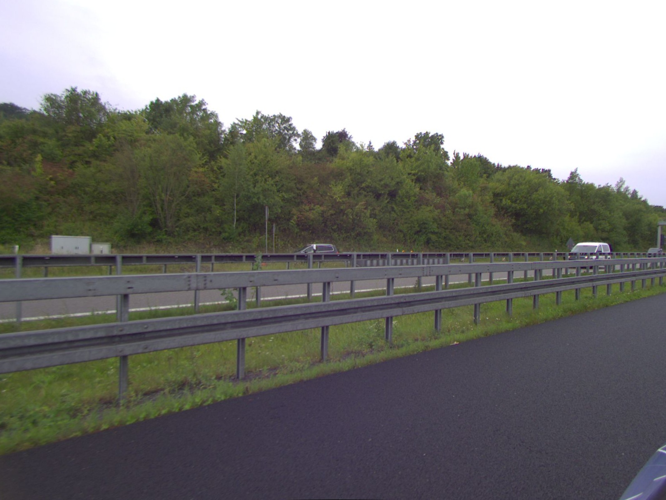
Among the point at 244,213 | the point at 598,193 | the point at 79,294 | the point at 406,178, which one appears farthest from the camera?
the point at 598,193

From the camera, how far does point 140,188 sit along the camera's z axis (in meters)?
34.8

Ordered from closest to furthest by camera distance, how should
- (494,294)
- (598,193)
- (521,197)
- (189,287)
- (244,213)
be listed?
(189,287) → (494,294) → (244,213) → (521,197) → (598,193)

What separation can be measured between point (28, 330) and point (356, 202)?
4007cm

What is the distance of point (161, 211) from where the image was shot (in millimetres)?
35726

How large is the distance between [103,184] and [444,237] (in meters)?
35.4

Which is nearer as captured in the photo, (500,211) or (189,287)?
(189,287)

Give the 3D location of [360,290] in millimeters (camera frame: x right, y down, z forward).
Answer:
(761, 1060, 11370)

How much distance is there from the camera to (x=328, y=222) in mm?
42027

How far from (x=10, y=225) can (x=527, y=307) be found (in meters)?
38.0

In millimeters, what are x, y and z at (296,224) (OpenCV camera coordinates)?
(-3531, -2366, 39847)

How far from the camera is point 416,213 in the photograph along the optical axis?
4542 centimetres

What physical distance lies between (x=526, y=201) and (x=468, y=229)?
20.1 metres

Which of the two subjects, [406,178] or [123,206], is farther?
[406,178]

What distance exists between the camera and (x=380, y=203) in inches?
1837

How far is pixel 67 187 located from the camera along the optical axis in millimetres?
37517

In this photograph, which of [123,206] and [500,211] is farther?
[500,211]

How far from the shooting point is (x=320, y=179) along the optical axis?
46815mm

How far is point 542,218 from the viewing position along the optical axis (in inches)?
2307

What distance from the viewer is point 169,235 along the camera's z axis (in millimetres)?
36311

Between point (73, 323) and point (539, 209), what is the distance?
6170 cm

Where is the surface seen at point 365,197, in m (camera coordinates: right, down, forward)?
(3.64, -5.57, 45.38)

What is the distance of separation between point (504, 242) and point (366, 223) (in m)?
22.2
